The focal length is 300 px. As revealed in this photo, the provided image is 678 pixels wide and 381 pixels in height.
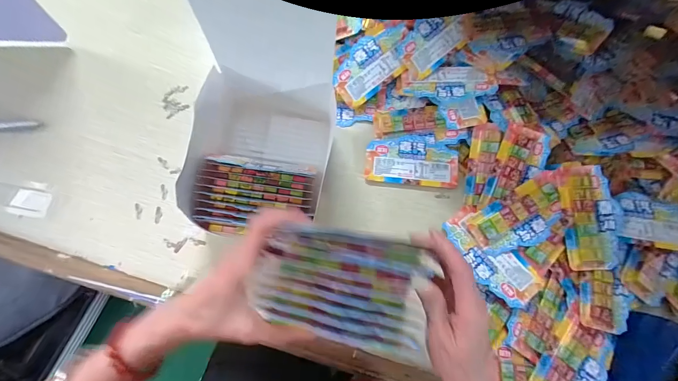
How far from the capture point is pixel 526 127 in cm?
45.9

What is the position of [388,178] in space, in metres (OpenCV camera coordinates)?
(0.076, -0.019, 0.462)

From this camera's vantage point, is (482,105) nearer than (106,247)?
No

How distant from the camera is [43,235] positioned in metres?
0.407

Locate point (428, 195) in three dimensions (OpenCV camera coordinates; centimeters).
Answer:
(13.8, 0.8, 46.5)

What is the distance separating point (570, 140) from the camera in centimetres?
49.9

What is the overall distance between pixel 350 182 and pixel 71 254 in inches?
15.13

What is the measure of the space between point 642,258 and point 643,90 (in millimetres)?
264

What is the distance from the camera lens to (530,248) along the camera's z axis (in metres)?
0.430

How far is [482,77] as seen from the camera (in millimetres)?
472

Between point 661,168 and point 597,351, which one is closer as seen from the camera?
point 597,351

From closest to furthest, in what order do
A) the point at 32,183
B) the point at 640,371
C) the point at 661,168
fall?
the point at 640,371 < the point at 32,183 < the point at 661,168

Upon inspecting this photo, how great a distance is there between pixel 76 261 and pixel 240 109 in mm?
295

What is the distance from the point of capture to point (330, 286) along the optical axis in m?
0.268

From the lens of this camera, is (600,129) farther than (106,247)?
Yes

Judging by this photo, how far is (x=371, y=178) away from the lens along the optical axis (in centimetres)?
46.0

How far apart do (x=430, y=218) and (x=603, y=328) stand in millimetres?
264

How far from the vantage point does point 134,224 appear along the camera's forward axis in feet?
1.370

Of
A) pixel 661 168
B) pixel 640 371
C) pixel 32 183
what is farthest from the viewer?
pixel 661 168

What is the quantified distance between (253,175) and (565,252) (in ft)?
1.478

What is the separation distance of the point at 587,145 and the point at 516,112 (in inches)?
5.76

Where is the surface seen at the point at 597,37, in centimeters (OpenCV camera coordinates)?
(40.9, -24.3, 47.4)

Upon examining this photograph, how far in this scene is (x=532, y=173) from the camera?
1.461 feet
